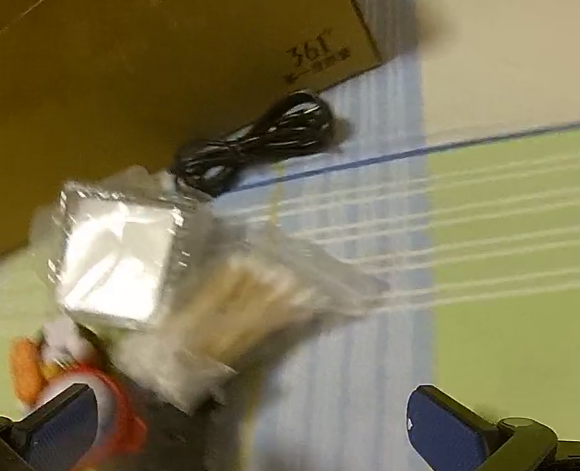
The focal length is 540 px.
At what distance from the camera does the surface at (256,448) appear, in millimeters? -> ~207 millimeters
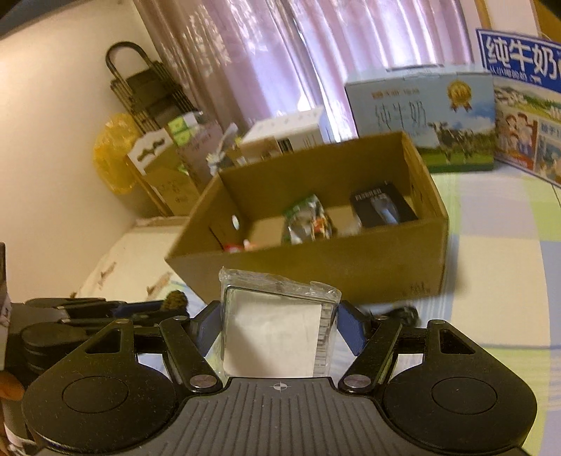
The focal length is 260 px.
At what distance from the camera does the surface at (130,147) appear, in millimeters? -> ~1236 millimeters
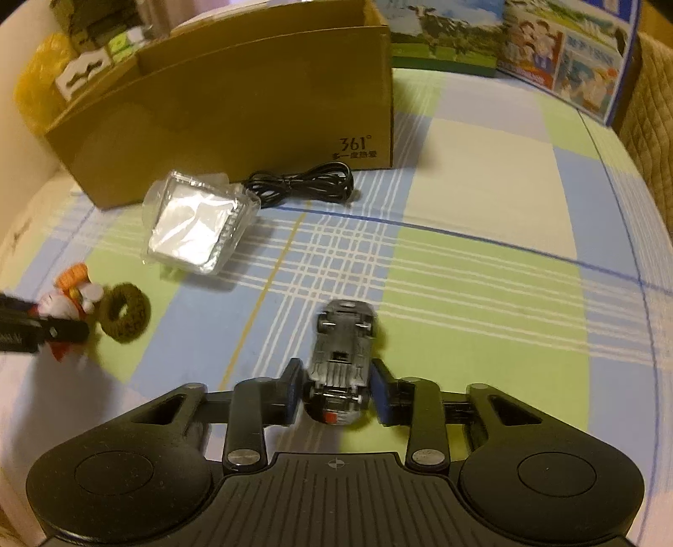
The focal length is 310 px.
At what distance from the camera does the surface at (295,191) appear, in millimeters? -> ~243 millimeters
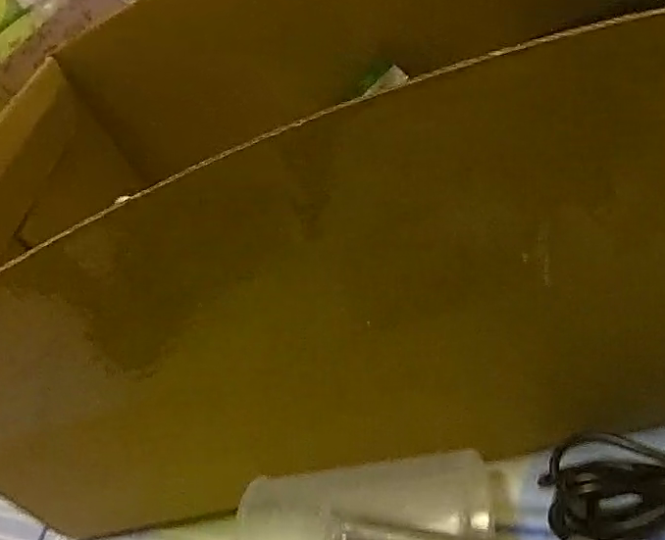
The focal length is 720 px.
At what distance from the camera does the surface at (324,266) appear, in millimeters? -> ~163 millimeters
